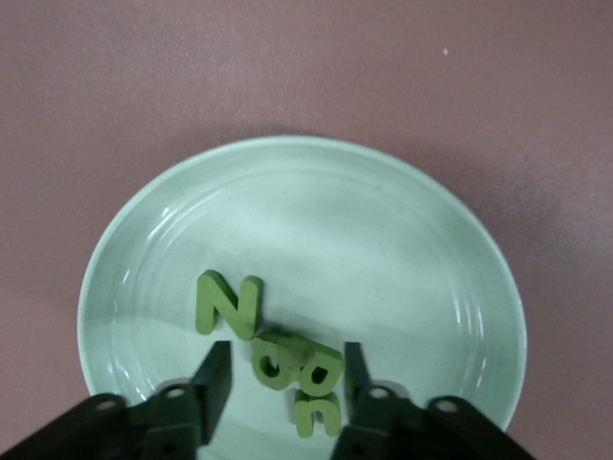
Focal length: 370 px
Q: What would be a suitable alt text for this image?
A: A black gripper reaches toward green foam-like letters on a pale green plate.
Q: How far from the camera would you say the green plate at (383, 241) is, in cm?
A: 16.9 centimeters.
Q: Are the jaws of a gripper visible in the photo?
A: Yes, two black ones
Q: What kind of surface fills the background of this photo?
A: A plain brownish-pink surface
Q: distance point (459, 241) and the green plate at (383, 241)
Answer in cm.
A: 3.2 centimeters.
